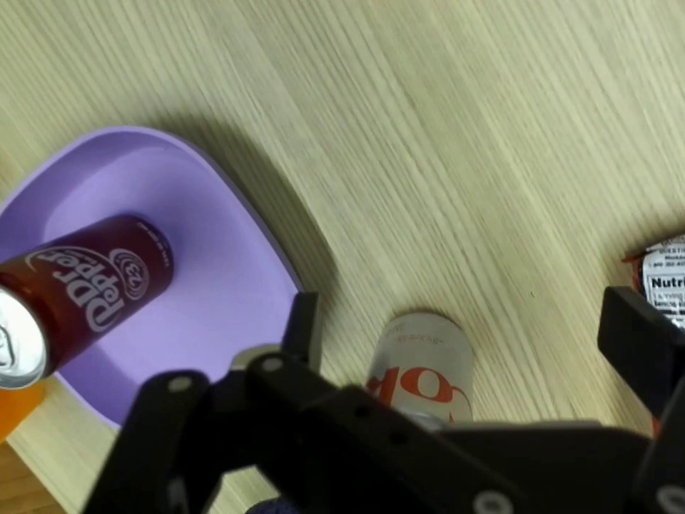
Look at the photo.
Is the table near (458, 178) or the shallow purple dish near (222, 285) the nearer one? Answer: the table
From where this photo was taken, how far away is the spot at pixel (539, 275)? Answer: 10.9 in
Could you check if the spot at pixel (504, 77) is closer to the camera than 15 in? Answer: yes
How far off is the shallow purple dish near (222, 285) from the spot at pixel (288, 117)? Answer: 4.4 in
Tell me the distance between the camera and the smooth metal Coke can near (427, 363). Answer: 10.0 in
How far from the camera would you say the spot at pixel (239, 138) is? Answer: 11.5 in
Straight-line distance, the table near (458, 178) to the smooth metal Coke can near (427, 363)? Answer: 3.8 in
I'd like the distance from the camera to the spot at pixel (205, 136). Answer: 11.7 in
